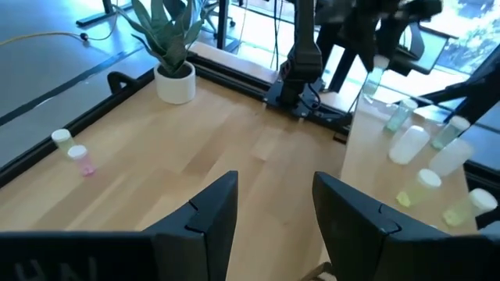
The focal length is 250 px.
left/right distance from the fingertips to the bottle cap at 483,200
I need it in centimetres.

Relative to the jaws, the side-to-side position of the bottle cap at 483,200 is 27.4 centimetres to the right.

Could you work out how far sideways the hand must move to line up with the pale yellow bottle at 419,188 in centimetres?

The side offset from the fingertips to the pale yellow bottle at 419,188 works out to 20.6 centimetres to the right.

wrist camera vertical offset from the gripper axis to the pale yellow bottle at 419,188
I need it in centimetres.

The vertical component of the pale yellow bottle at 419,188's offset from the gripper axis, in the wrist image, is 11.2 centimetres down.

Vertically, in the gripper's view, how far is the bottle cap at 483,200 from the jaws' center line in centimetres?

Looking through the wrist camera, the vertical separation between the gripper's forward line and the bottle cap at 483,200 is 11.6 centimetres down.

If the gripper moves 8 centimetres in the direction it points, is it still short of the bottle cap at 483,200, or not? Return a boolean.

true

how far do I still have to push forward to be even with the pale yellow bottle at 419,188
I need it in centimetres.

For the fingertips to be even with the pale yellow bottle at 419,188, the arm must advance 19.1 centimetres.

